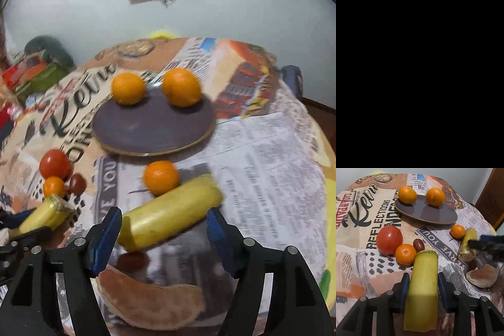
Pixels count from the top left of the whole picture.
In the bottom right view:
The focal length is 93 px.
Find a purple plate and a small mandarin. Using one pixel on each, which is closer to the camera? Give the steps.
Purple plate: at (438, 217), depth ≈ 25.2 cm
Small mandarin: at (405, 254), depth ≈ 13.8 cm
Depths: 13.8 < 25.2
Closer: small mandarin
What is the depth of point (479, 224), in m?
0.304
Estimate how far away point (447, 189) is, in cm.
43.5
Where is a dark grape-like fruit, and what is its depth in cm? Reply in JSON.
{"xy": [418, 245], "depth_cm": 16.5}
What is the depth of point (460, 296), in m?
0.069
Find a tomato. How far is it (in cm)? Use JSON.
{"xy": [389, 239], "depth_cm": 13.5}
